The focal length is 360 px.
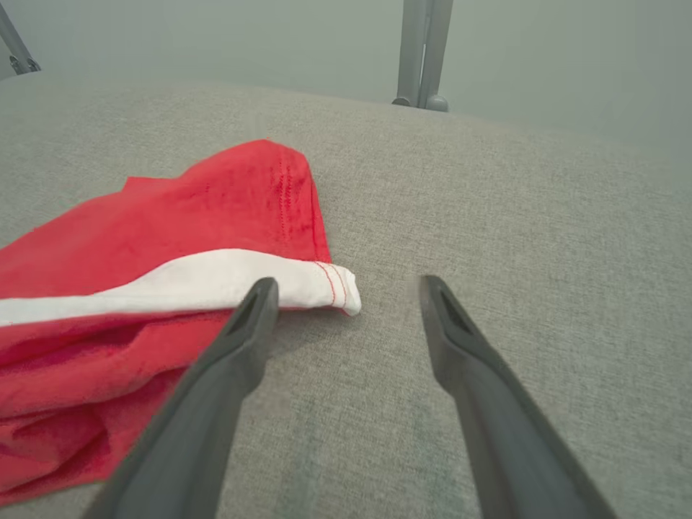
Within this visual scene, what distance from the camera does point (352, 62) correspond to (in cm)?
60.8

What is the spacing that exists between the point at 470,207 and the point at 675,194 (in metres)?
0.149

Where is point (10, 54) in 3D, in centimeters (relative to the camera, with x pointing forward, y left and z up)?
(77.6, 80.0, 49.0)

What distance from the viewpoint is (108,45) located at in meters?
0.710

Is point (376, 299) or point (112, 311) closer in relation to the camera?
point (112, 311)

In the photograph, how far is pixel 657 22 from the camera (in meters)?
0.418

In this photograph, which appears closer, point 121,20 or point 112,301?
point 112,301

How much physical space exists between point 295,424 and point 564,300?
148mm

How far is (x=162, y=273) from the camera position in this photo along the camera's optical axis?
0.133 m

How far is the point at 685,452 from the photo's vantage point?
142 mm

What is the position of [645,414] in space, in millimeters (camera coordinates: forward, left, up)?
(151, -128, -67)

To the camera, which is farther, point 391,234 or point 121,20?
point 121,20

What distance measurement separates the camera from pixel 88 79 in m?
0.382

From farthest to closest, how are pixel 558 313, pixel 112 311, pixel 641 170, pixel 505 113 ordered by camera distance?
pixel 505 113
pixel 641 170
pixel 558 313
pixel 112 311

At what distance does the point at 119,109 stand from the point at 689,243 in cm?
46.2

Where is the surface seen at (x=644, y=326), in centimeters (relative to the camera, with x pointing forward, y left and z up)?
(17.8, -14.9, -3.4)

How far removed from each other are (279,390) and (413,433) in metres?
0.059

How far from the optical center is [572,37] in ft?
1.546

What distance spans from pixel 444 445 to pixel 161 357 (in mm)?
113

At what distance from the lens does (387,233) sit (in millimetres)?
217

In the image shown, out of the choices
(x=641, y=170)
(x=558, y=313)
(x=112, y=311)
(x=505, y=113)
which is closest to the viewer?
(x=112, y=311)

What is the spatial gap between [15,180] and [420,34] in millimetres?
557

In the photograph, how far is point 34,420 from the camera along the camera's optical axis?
0.373ft
